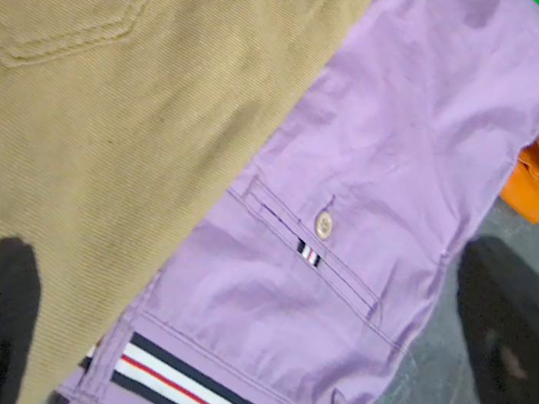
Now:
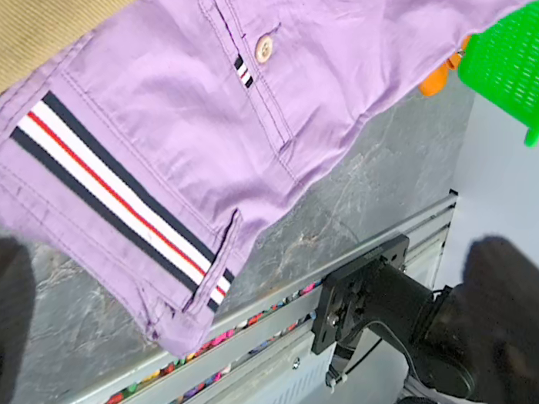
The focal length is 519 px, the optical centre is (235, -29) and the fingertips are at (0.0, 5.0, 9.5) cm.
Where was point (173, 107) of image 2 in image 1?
[246, 311]
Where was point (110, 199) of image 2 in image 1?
out of view
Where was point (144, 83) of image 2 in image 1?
[214, 298]
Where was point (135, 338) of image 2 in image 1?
out of view
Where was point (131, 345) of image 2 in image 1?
out of view
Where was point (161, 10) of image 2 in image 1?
[214, 230]
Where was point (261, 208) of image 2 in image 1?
[362, 382]
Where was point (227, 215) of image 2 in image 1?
[326, 398]
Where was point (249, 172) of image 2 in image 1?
[340, 348]
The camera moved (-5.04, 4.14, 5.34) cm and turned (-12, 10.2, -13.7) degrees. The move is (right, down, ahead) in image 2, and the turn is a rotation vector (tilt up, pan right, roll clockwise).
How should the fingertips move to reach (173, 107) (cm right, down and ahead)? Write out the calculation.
Match in image 1: (246, 311)
Lens distortion: small
Corrected for the turn = (246, 311) rotated by (12, -10.2, 13.7) degrees = (94, 162)
Shift in x = 94 − 173 = -79 px
Pixels from centre = 94 − 235 = -141 px
Depth = (focal length × move right − pixels from centre × move ahead) / shift = (519 × (-5.04) − (-141) × 5.34) / (-79) = (-2615.76 − (-752.94)) / (-79) = -1862.82 / (-79) = 23.6 cm
Right of the camera ≈ -2.8 cm
Down from the camera ≈ 5.8 cm
Offset = (right, down, depth) − fingertips = (-2.8, 5.8, 23.6) − (0.0, 5.0, 9.5) = (-2.8, 0.8, 14.1) cm
Between the fingers? no
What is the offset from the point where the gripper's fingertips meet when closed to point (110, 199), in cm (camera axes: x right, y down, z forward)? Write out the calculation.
Match in image 1: out of view, so can't triangulate
Depth ≈ 23.2 cm
Right of the camera ≈ -5.6 cm
Down from the camera ≈ 9.6 cm
Offset = (right, down, depth) − fingertips = (-5.6, 9.6, 23.2) − (0.0, 5.0, 9.5) = (-5.6, 4.6, 13.7) cm
Between the fingers? no
